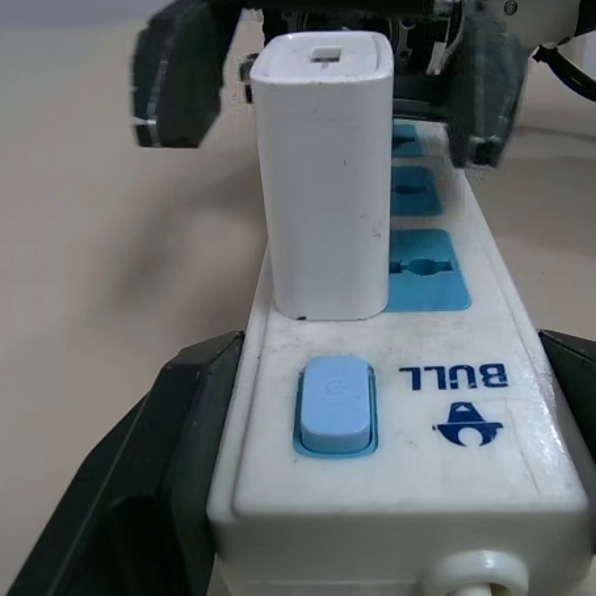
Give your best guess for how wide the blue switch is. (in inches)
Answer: 0.4 inches
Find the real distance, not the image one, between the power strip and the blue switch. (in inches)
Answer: 0.8 inches
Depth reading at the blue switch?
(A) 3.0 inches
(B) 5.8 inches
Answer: A
